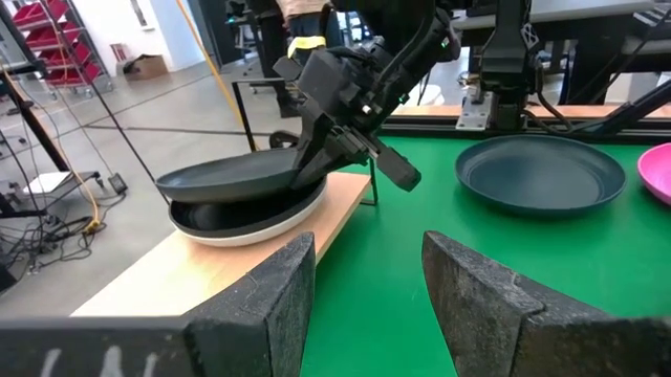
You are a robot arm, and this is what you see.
Input: How much left-right adjustment before the fingers are lined up with the black plate seen at 543,176 in cm?
Output: Right 26.9 cm.
Input: How far is the black plate seen at 543,176 beyond where the jaws currently end, along the gripper axis in cm?
Output: 34.5 cm.
